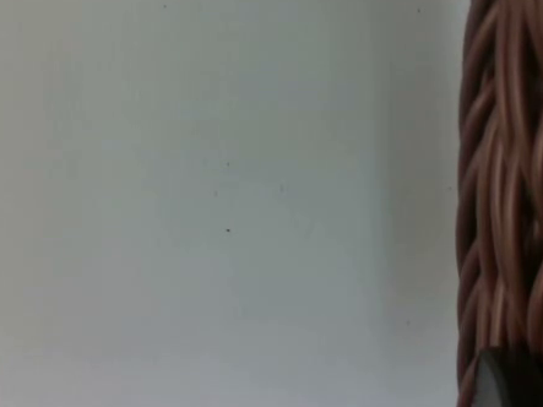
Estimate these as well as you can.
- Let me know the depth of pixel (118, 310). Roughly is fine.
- 28 cm
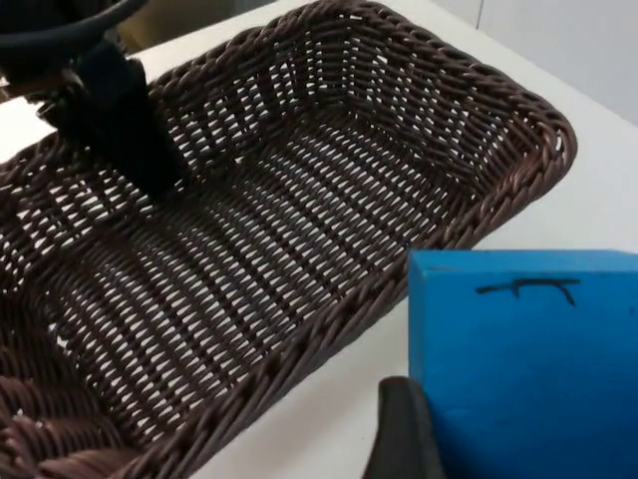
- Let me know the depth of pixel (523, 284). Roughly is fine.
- 11 cm
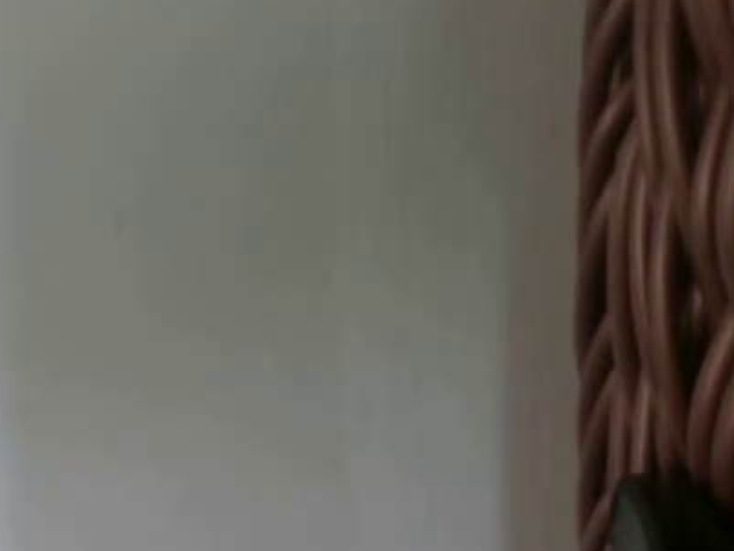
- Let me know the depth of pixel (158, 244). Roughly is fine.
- 17 cm
